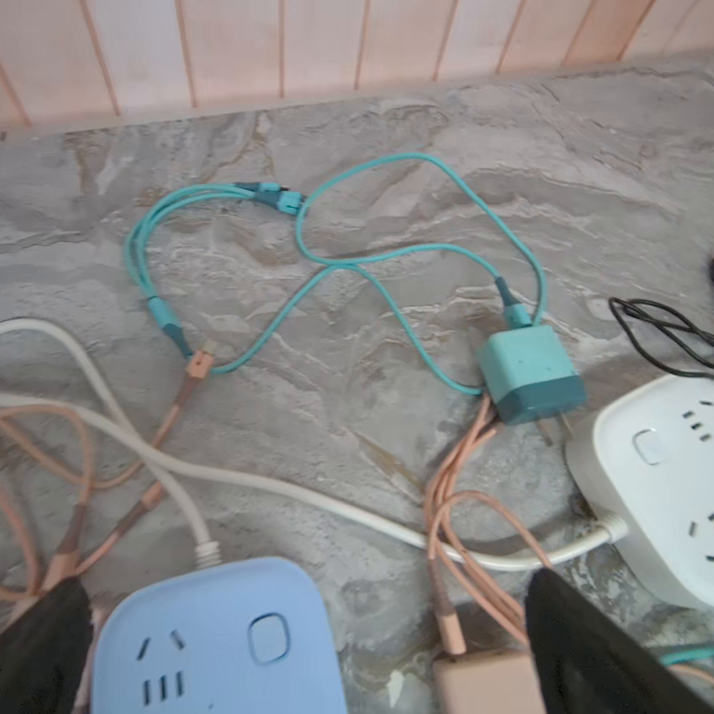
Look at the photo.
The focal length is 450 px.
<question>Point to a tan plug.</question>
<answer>[489, 683]</answer>
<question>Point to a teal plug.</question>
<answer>[532, 376]</answer>
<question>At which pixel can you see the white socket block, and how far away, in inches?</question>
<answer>[694, 485], 8.8in</answer>
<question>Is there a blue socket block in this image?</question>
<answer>yes</answer>
